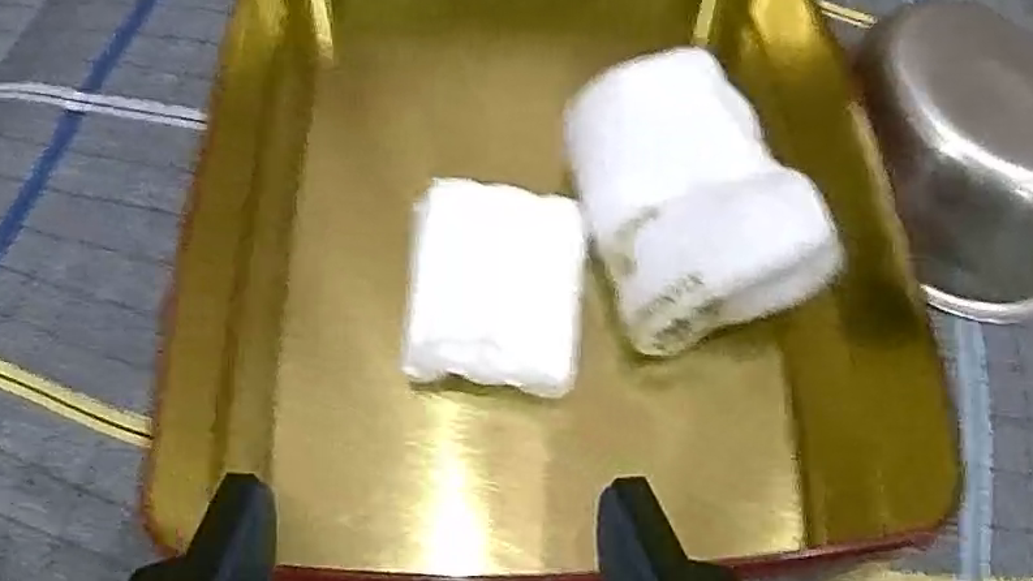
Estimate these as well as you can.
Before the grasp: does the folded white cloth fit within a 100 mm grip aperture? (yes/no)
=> yes
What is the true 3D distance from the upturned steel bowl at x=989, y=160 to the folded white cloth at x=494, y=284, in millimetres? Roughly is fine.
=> 155 mm
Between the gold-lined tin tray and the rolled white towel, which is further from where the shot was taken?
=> the gold-lined tin tray
